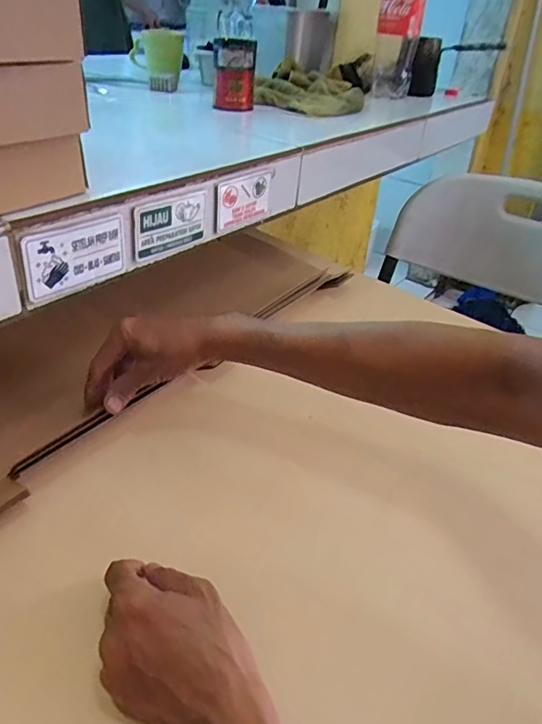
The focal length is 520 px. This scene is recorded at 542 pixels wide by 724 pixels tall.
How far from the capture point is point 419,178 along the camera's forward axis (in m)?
2.029

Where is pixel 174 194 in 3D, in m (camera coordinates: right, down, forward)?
(-0.096, -0.166, 0.510)

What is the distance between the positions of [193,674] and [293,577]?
150 mm

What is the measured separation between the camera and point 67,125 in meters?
0.405

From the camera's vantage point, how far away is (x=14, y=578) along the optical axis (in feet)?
1.378

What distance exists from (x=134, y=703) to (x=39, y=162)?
1.276 ft

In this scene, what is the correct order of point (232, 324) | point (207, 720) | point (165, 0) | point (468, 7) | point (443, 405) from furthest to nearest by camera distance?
point (165, 0), point (468, 7), point (232, 324), point (443, 405), point (207, 720)

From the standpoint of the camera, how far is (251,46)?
2.466 ft

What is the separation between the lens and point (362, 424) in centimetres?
55.7

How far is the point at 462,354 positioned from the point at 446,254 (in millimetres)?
690

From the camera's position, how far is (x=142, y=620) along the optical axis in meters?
0.337

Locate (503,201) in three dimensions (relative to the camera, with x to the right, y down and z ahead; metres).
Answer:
(0.436, -0.301, 0.977)

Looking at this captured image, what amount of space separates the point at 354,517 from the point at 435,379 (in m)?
0.167

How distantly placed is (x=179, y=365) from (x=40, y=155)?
20.7 centimetres

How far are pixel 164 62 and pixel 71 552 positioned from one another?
92.8 cm

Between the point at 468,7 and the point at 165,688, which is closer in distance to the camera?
the point at 165,688

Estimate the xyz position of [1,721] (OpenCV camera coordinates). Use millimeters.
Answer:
(-181, 241, 361)

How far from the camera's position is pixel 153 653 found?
33.0cm

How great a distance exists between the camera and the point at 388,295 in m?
0.783

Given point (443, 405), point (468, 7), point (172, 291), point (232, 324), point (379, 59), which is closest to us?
point (443, 405)

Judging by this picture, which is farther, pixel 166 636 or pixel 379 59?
pixel 379 59

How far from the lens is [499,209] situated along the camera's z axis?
989mm

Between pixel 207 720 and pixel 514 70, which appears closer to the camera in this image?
pixel 207 720
